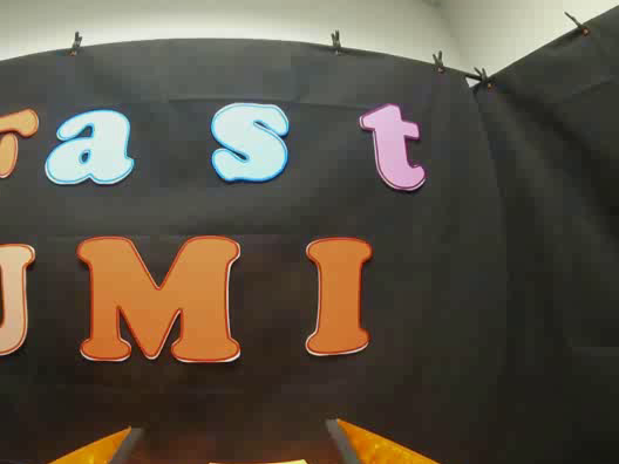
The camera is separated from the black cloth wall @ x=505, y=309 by 100 centimetres.
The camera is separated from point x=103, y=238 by 76 centimetres.
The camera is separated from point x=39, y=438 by 62 centimetres.
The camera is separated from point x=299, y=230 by 89 centimetres.
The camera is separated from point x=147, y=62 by 88 centimetres.
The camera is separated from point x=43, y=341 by 68 centimetres.
